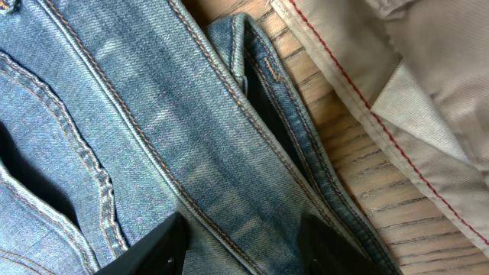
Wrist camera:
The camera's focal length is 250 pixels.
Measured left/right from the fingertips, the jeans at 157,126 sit 35 mm left.
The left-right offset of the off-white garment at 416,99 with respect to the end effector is 55 mm right.
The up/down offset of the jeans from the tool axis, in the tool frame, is 33 mm up.
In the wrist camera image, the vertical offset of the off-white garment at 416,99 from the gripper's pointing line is 50 mm up.
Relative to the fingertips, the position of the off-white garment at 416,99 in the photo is higher.
